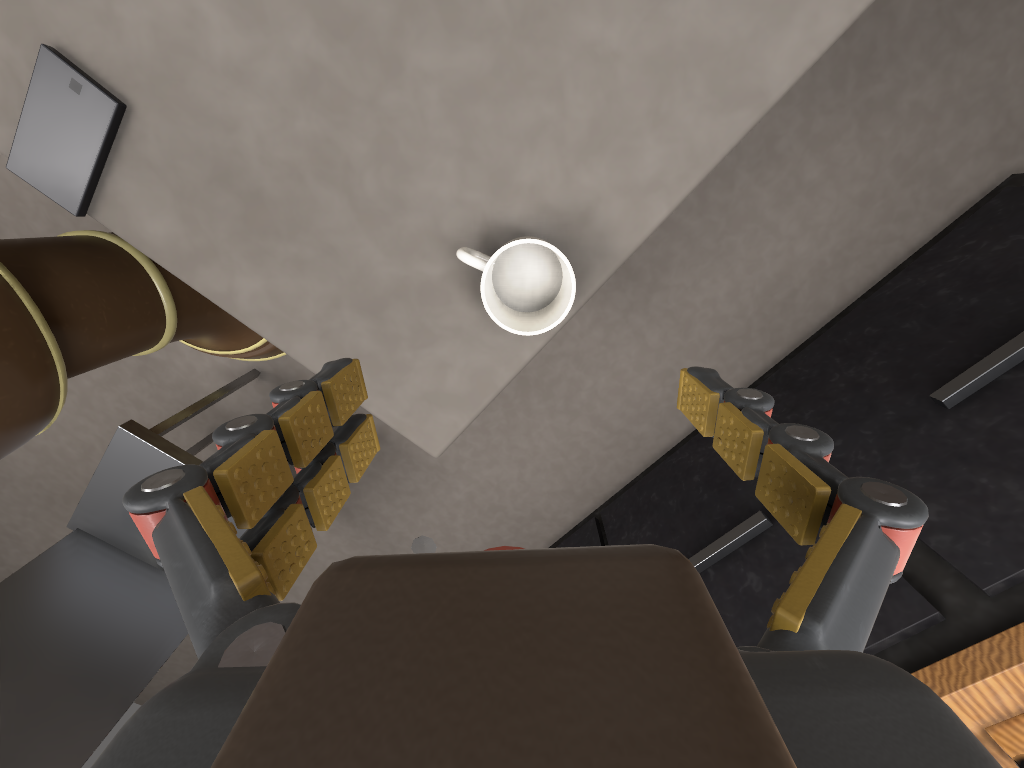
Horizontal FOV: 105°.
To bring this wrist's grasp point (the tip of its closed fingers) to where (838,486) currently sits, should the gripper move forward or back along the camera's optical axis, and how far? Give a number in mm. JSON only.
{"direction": "back", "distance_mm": 77}

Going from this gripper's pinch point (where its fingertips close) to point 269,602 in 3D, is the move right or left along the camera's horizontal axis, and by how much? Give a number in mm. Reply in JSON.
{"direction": "left", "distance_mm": 44}

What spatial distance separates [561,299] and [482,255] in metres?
0.106

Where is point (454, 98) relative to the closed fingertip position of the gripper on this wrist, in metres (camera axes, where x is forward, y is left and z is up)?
(0.251, 0.066, 0.312)

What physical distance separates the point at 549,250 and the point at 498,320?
0.121 metres

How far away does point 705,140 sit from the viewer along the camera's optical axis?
1.409ft

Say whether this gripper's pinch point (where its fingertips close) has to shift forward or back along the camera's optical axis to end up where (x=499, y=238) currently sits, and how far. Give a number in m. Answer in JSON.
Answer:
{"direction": "forward", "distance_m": 0.307}

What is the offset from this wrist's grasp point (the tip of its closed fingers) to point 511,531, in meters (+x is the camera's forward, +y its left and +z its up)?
(1.484, 0.006, -0.619)

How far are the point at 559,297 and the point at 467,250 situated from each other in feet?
0.402

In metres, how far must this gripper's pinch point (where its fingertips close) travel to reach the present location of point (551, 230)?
0.359

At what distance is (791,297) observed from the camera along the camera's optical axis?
1237 millimetres

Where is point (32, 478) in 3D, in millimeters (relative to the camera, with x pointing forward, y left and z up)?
(1605, 1972, -389)

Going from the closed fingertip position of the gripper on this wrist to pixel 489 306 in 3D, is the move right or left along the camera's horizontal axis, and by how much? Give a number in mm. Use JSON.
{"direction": "left", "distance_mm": 29}

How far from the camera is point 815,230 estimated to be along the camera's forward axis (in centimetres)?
115.8

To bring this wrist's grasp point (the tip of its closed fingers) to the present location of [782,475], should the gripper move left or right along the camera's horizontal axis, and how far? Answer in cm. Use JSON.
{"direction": "right", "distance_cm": 6.7}

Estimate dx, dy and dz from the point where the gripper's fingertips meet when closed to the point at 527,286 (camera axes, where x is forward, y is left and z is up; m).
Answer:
(0.323, -0.015, 0.128)

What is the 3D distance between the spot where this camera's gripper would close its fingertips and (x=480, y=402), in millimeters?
400

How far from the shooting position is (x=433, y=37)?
15.74 inches

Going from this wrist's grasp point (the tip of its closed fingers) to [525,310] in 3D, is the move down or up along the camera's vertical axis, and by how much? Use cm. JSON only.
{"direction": "up", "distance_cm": 10.0}

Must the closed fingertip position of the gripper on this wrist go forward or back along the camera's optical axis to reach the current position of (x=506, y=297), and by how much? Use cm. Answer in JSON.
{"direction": "forward", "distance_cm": 32.9}
